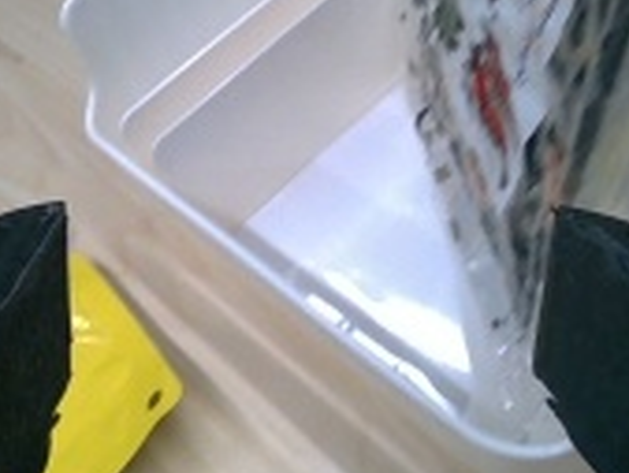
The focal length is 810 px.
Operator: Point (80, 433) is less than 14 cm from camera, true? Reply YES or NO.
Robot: NO
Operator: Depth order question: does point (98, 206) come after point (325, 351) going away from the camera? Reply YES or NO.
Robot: YES
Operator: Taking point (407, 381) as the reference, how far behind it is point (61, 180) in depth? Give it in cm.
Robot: 16.1
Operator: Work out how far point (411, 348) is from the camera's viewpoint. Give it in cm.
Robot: 27.8
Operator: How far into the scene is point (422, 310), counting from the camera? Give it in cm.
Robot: 28.5
